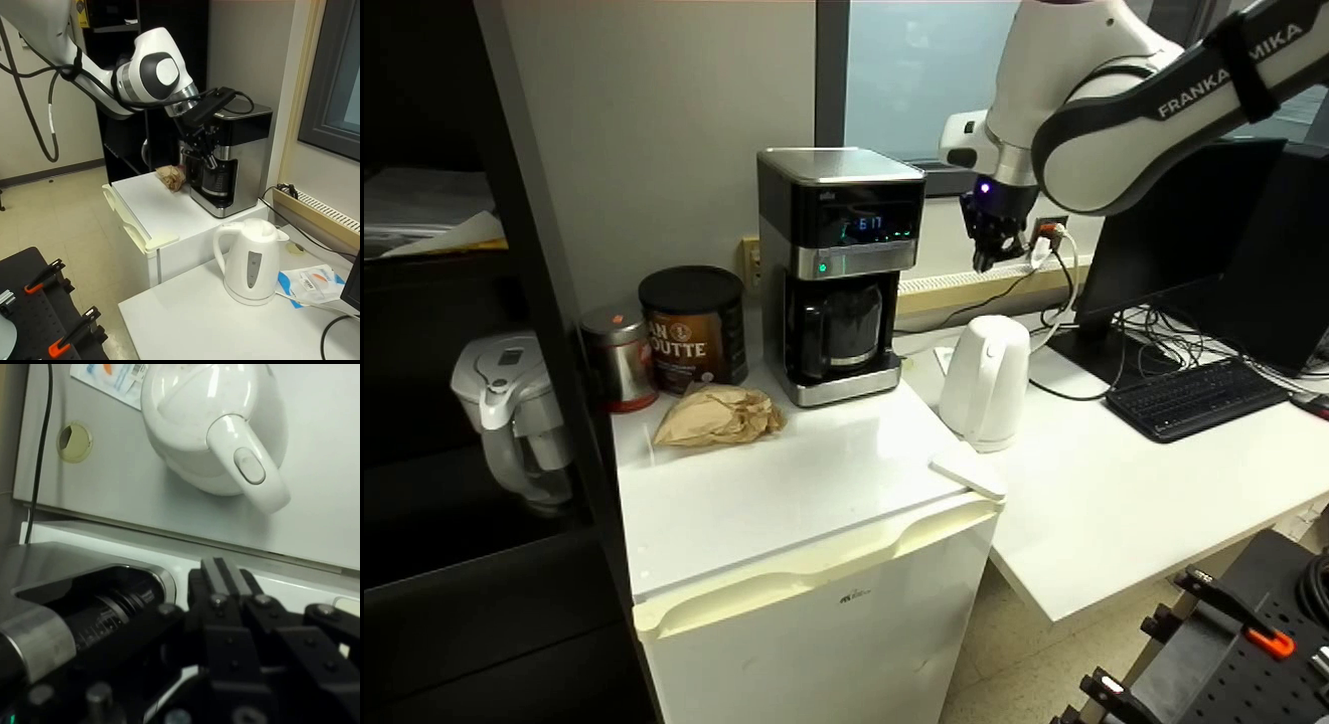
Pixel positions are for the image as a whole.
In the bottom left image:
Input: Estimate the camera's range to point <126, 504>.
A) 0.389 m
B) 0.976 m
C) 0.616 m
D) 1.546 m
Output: C
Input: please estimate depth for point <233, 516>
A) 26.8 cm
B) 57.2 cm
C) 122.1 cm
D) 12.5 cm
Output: B
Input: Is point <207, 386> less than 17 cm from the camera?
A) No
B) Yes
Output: A
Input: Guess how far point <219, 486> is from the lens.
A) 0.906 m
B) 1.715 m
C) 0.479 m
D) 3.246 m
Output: C
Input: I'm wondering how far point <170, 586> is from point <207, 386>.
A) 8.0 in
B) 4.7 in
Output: A
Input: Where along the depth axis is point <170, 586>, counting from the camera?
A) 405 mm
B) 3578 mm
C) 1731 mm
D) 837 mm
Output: A
